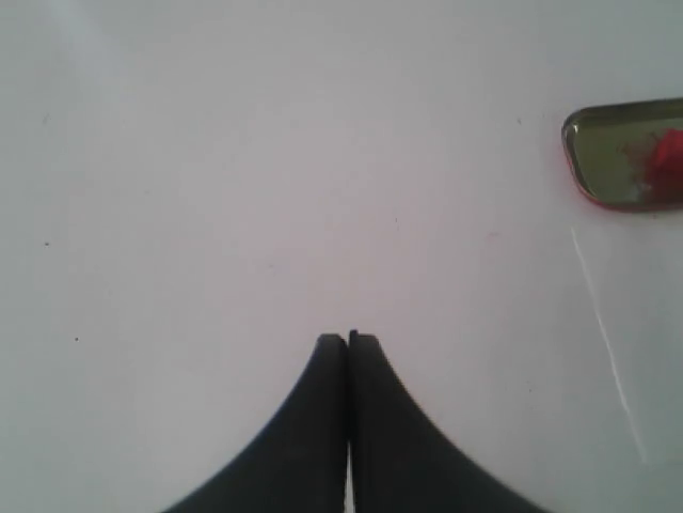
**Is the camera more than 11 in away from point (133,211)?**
Yes.

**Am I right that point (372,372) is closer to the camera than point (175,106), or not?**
Yes.

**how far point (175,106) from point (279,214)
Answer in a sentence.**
The distance separating point (175,106) and point (279,214) is roughly 5.3 in.

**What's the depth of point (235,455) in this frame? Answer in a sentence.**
From the lens, point (235,455) is about 11.2 in away.

